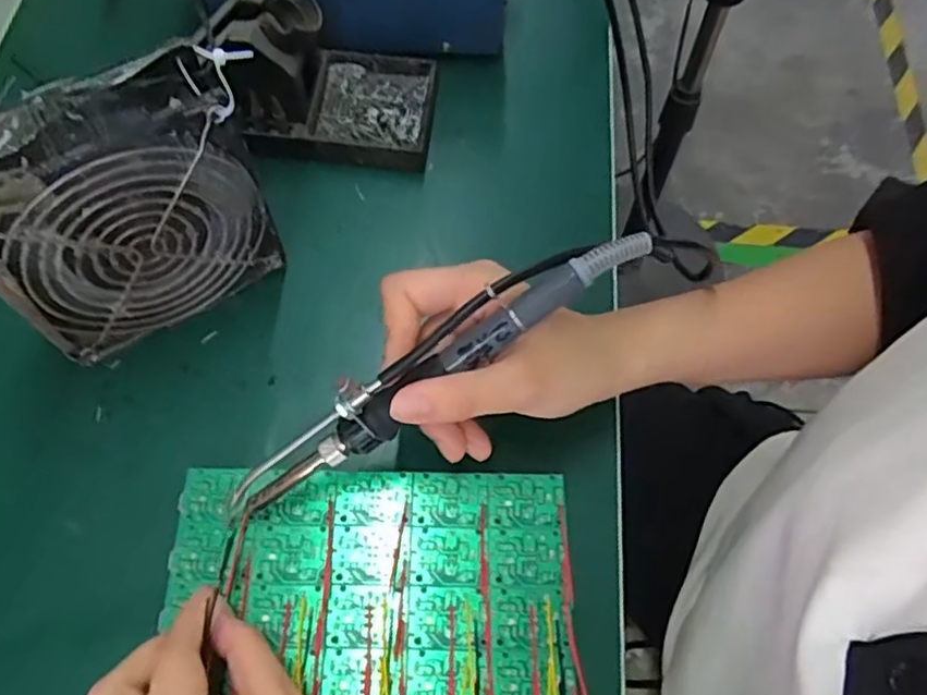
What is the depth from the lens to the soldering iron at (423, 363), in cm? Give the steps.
Edge pixels: (232, 515), (618, 238)
True size across the line of sight ~ 19.3 cm
Size in the image = sqrt((618 - 232)**2 + (515 - 238)**2) = 475 px
Focal length ~ 680 px
Depth = focal length * true size / size in the image = 680 * 19.3 / 475 = 27.6 cm
